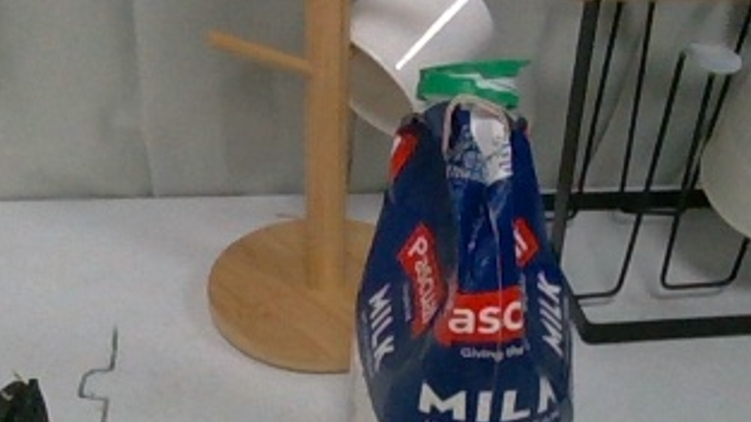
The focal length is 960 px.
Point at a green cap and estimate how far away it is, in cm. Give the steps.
Location: (488, 80)
Edges: (418, 85), (514, 85)
Span in pixels = 514 - 418 = 96 px
Real span ~ 2.8 cm
Distance = focal length * real span / span in pixels = 960 * 2.8 / 96 = 28.0 cm
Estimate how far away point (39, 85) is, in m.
0.545
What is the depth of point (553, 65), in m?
0.566
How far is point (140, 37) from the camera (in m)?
0.522
